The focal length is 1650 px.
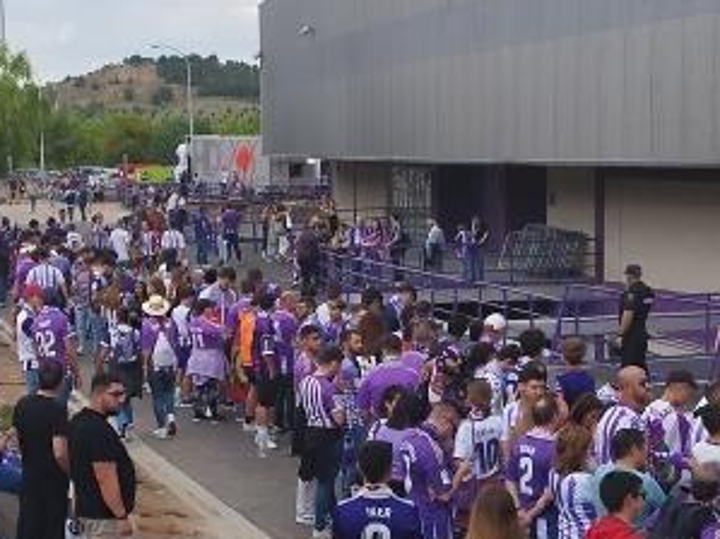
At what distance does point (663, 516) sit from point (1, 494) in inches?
241

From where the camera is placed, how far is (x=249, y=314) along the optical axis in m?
20.5

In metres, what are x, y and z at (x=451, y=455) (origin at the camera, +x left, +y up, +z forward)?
(-0.65, -1.35, 11.96)

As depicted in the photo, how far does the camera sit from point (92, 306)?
25343 mm

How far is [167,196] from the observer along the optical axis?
69.8m

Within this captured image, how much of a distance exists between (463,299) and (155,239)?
15586mm

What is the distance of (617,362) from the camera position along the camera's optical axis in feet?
69.4

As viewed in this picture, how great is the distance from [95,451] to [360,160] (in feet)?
136

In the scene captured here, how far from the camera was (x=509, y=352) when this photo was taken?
14227 mm

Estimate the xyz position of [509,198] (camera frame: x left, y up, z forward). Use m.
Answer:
(-3.85, 1.82, 43.73)

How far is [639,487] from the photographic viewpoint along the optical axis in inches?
337

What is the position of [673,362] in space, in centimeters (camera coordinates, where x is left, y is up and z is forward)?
(-423, -128, 2279)

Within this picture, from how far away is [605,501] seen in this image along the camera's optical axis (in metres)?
8.52

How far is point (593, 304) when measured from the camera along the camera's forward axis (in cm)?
2699

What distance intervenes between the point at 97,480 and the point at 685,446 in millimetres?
3909

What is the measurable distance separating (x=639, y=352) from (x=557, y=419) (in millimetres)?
8074

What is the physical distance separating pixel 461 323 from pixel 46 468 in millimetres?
15313

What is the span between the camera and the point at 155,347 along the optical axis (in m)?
20.9
